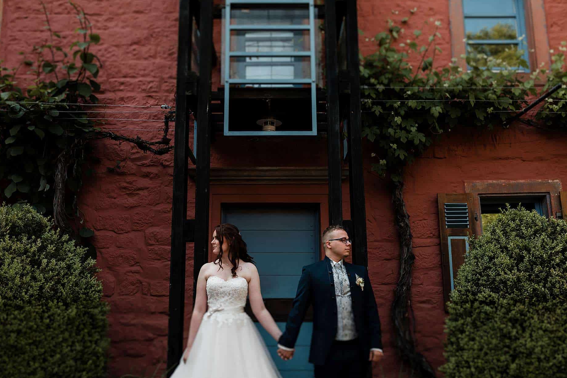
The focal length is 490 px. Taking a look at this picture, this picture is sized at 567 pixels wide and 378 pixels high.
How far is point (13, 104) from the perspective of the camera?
5130 millimetres

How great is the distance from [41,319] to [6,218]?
1.06 m

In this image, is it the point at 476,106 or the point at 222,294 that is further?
the point at 476,106

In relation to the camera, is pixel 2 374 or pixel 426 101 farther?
pixel 426 101

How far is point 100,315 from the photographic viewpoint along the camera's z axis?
412 cm

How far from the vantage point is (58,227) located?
16.9 ft

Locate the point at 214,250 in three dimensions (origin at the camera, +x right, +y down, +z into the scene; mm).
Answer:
(-509, 453, 3619)

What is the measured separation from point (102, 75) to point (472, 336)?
4843 mm

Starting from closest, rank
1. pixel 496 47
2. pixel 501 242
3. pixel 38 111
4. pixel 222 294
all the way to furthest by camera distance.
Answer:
pixel 222 294 < pixel 501 242 < pixel 38 111 < pixel 496 47

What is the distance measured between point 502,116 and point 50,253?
4894 mm

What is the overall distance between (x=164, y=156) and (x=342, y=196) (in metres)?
2.08

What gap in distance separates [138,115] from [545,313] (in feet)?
15.0

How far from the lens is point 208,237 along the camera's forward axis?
532 centimetres

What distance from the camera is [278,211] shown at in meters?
5.70

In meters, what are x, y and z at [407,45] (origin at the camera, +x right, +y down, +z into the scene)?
(1.51, -1.74, 5.95)

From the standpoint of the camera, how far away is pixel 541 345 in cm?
375

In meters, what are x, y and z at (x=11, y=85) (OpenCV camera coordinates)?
(-3.11, -1.18, 5.52)

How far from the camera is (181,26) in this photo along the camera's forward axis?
181 inches

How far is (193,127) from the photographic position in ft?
18.4

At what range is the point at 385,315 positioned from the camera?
17.3 feet

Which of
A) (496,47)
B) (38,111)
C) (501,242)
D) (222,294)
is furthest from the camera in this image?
(496,47)

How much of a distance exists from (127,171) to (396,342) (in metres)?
3.51

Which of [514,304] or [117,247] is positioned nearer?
[514,304]
